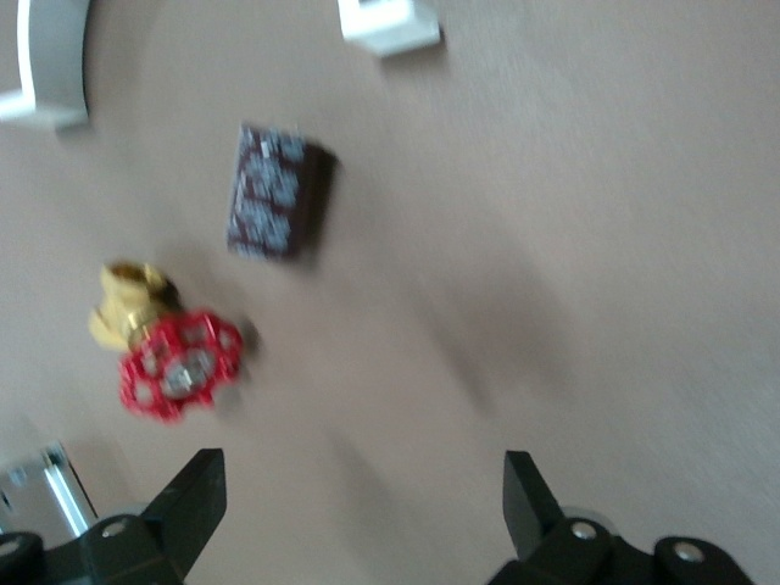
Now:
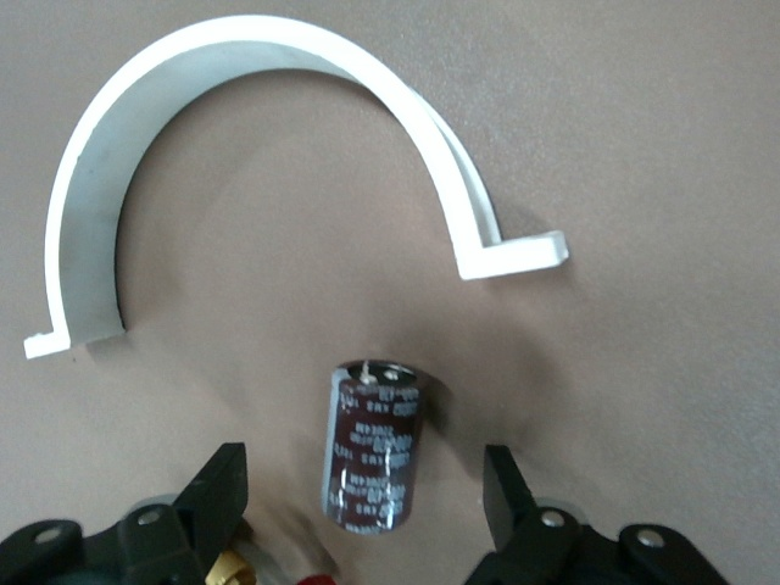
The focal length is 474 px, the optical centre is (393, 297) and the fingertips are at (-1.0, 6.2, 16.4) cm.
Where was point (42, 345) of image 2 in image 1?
[10, 104]
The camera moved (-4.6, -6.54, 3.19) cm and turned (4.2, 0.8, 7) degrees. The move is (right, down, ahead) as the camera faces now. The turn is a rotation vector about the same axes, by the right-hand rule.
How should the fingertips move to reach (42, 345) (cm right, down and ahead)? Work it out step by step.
In image 1: (10, 104)
Lens distortion: small
Without the rotation = (10, 104) rotated by (-4.2, -0.8, -7) degrees = (-10, 189)
Parallax in y = 189 - 345 = -156 px
Pixels from centre = 189 - 297 = -108 px
Depth = (focal length * move down - pixels from centre * move ahead) / parallax = (474 * (-6.54) - (-108) * 3.19) / (-156) = (-3099.96 - (-344.52)) / (-156) = -2755.44 / (-156) = 17.7 cm
Right of the camera: about -13.3 cm
Down from the camera: about 1.8 cm
Offset = (right, down, depth) - fingertips = (-13.3, 1.8, 17.7) - (-1.0, 6.2, 16.4) = (-12.3, -4.4, 1.3) cm
Is that point where the fingertips would close? no
